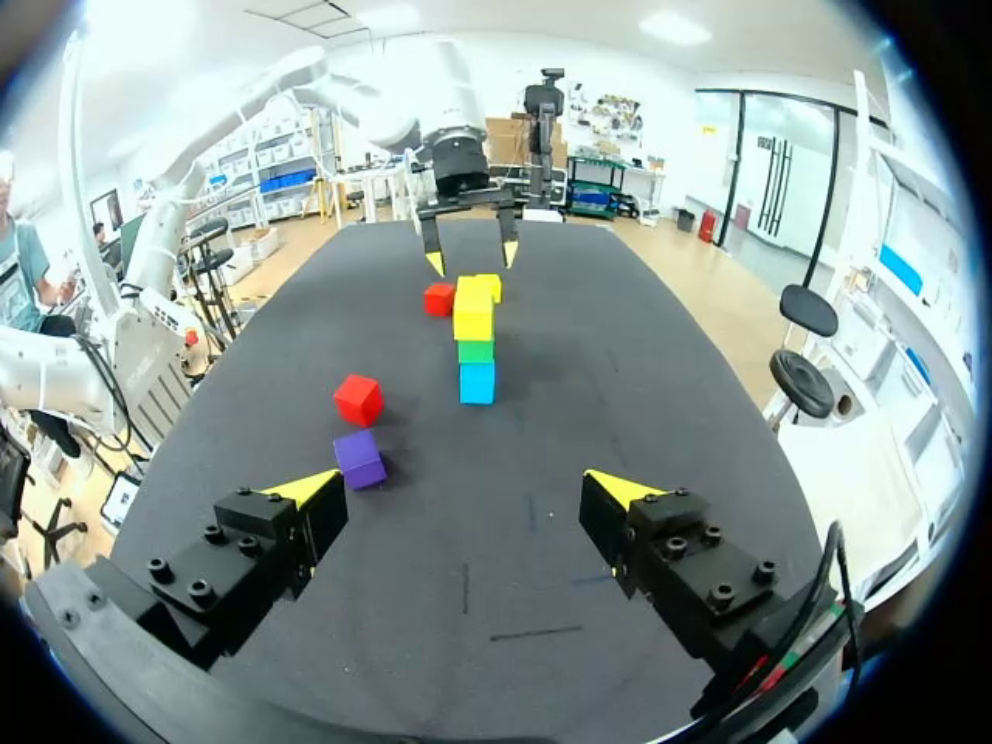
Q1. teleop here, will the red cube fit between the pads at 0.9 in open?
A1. No

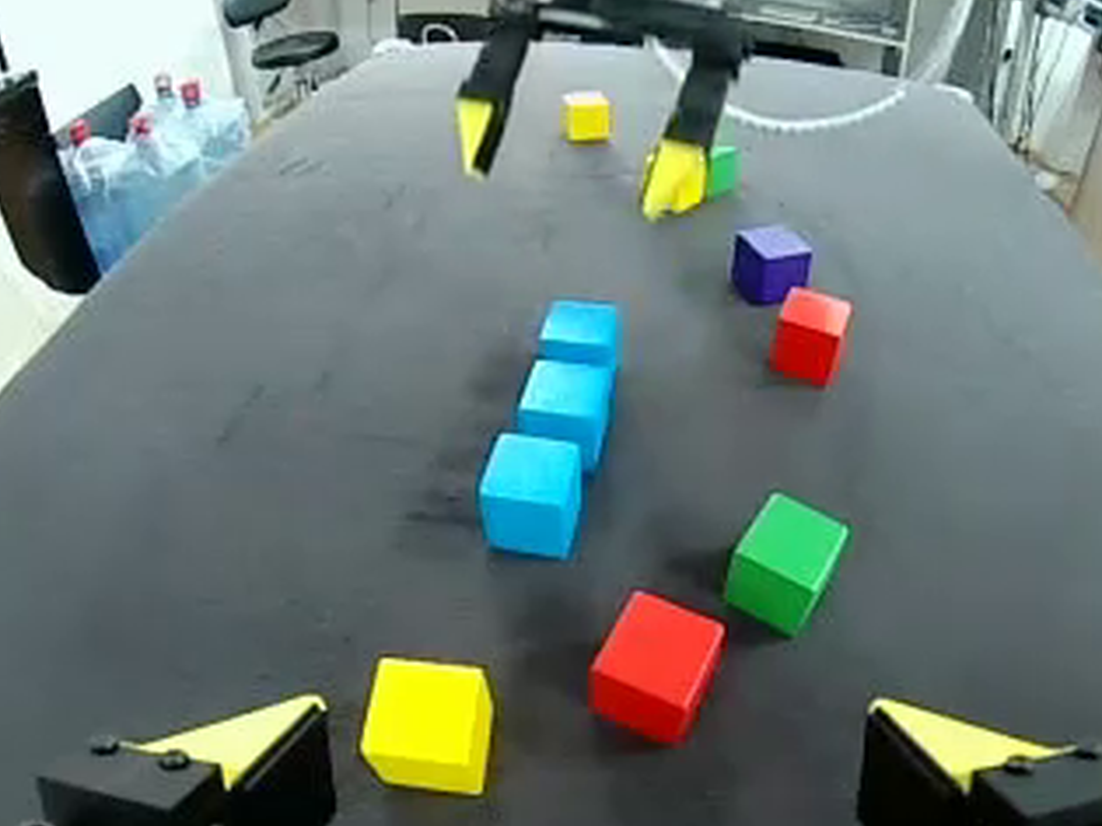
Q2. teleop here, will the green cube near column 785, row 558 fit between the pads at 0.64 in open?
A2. No

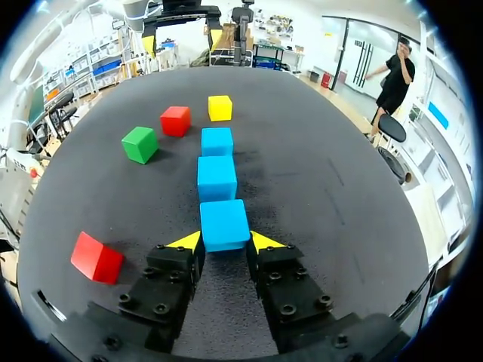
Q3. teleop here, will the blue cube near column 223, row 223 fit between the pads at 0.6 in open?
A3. No

